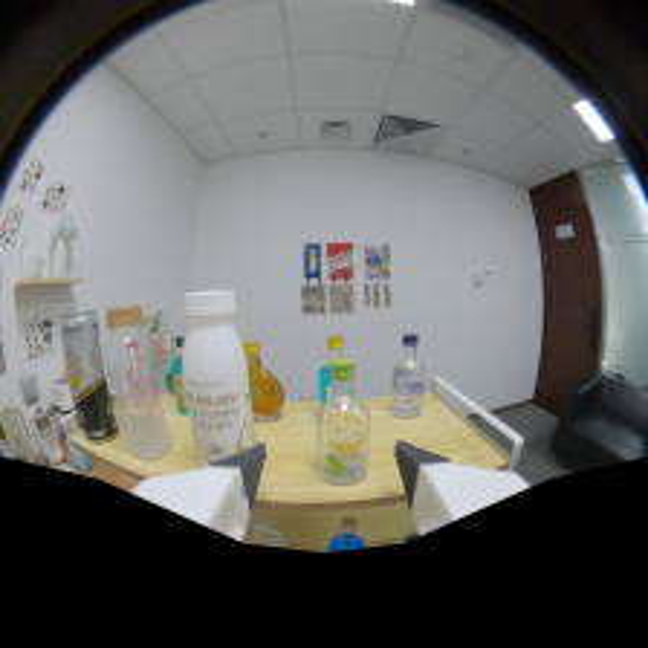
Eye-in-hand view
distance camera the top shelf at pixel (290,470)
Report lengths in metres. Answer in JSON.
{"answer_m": 0.19}

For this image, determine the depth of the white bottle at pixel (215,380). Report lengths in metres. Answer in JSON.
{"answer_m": 0.16}

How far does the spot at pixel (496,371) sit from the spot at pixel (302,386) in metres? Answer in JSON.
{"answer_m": 1.89}

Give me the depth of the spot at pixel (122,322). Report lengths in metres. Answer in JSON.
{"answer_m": 0.16}

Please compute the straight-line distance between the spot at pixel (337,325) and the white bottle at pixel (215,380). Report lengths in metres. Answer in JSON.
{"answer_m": 1.84}

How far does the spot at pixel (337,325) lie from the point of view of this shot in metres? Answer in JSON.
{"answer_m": 1.99}

